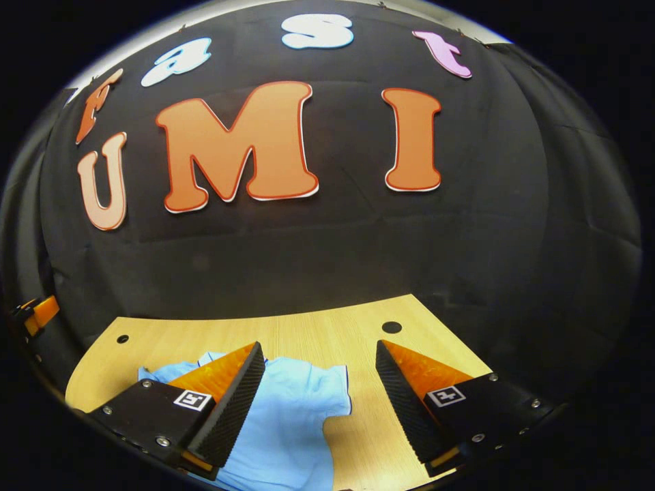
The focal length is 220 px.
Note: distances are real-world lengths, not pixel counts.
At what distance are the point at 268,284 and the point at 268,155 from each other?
360mm

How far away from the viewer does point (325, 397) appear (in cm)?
30.0

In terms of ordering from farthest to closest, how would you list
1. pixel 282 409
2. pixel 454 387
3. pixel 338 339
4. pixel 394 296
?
pixel 394 296
pixel 338 339
pixel 282 409
pixel 454 387

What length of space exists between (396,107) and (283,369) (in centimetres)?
69.1

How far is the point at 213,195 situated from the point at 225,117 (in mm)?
197

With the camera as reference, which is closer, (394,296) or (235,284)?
(235,284)

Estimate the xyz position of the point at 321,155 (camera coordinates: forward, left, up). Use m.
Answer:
(0.415, 0.011, 0.211)

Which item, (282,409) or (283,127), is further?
(283,127)

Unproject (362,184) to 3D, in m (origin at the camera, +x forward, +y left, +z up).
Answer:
(0.457, -0.078, 0.151)

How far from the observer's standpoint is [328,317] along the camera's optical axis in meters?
0.573

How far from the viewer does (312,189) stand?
0.441 m

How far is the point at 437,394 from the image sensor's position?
0.064m

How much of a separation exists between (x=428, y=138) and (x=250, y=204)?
446 millimetres

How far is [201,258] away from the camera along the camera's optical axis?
483 mm

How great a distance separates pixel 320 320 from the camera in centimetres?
56.2

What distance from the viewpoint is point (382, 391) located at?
0.301m

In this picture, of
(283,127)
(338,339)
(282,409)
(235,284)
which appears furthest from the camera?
(235,284)

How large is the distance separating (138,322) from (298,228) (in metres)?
0.702

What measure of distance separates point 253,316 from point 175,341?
0.844 feet

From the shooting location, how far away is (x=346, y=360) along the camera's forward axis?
399mm

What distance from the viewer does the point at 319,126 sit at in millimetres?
388

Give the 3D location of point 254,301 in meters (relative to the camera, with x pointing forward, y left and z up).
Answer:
(0.564, 0.200, -0.177)

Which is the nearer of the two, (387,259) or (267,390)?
(267,390)
